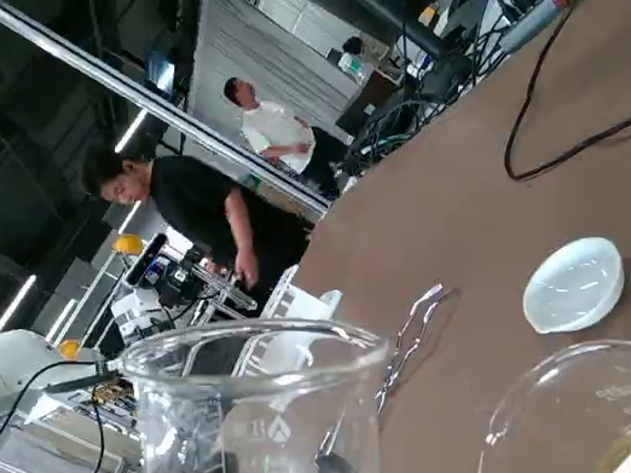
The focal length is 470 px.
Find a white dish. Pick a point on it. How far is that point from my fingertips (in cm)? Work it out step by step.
Where the fingertips would meet: pixel (284, 456), depth ≈ 15.6 cm
White dish: pixel (575, 289), depth ≈ 28.8 cm
Ahead = object depth - fingertip depth = 28.8 - 15.6 = 13.2 cm
Right of the fingertips ≈ 17.3 cm
Down from the fingertips ≈ -5.6 cm
Distance = √(ahead² + right² + down²) = √(13.2² + 17.3² + (-5.6)²) = 22.5 cm
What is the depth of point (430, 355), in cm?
43.9
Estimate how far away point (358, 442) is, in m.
0.108
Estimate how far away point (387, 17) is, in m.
1.003
